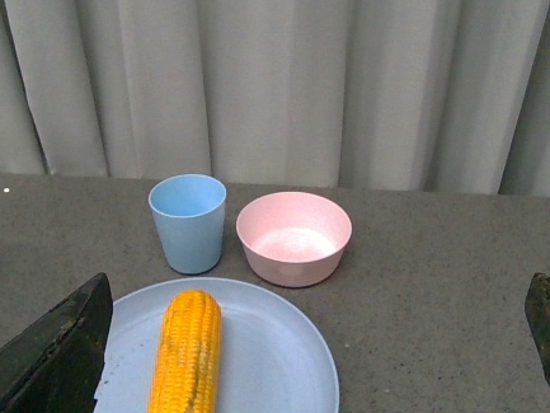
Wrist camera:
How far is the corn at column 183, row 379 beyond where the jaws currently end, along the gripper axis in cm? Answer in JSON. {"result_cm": 16.0}
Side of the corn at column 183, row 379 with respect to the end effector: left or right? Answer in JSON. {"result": "left"}
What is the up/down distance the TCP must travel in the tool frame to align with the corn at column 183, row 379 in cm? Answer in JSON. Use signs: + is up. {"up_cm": -23.6}
